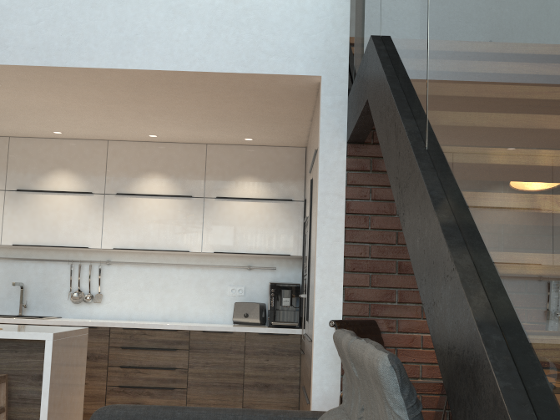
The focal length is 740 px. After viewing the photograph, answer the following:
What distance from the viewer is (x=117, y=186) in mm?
6371

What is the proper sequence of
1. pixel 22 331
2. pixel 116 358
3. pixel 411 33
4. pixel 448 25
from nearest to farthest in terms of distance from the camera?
pixel 448 25, pixel 411 33, pixel 22 331, pixel 116 358

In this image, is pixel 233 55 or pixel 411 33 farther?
pixel 233 55

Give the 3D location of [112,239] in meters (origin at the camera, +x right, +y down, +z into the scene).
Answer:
(-1.44, 0.25, 6.32)

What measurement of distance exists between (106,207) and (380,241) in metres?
2.96

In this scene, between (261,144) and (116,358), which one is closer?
(116,358)

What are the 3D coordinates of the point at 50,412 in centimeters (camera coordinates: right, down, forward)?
(-130, 114, 417)

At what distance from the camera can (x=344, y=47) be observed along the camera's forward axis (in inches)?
172

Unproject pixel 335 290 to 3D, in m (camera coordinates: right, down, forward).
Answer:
(0.31, 0.46, 4.21)

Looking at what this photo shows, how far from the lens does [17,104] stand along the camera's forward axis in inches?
208

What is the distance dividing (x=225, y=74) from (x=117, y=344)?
264cm

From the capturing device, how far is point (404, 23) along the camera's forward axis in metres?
2.66

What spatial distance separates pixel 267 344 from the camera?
596 centimetres

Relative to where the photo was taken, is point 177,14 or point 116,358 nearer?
point 177,14

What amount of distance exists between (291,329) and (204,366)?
758 millimetres

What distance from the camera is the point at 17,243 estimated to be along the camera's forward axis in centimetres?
631

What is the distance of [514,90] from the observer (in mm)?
1371

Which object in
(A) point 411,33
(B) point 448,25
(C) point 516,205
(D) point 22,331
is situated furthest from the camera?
(D) point 22,331

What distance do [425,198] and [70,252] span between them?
205 inches

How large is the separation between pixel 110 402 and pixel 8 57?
2.90 metres

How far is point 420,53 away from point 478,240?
3.07ft

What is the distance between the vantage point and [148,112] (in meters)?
5.38

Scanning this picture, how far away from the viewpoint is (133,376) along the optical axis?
5.92 metres
